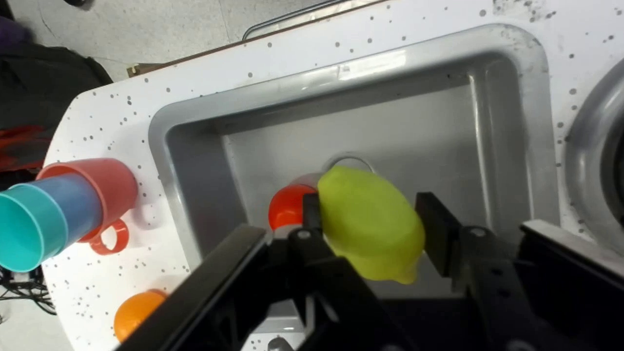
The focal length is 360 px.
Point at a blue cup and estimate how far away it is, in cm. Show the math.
Location: (78, 202)
Edges: (45, 178), (90, 230)
Span in the image = sqrt((90 - 45)^2 + (230 - 178)^2) = 69 px
True span: about 4.2 cm
Distance from the camera = focal length * true span / span in the image = 360 * 4.2 / 69 = 21.9 cm
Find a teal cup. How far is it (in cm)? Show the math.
Location: (29, 224)
Edges: (33, 188), (33, 268)
Span in the image = 268 - 188 = 80 px
True span: about 4.7 cm
Distance from the camera = focal length * true span / span in the image = 360 * 4.7 / 80 = 21.1 cm
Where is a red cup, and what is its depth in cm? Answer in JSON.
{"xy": [109, 185], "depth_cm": 25.0}
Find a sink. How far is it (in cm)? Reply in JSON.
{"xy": [234, 102], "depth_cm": 23.5}
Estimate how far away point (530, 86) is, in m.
0.188
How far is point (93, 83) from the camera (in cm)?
87.2
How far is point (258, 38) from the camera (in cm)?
22.4
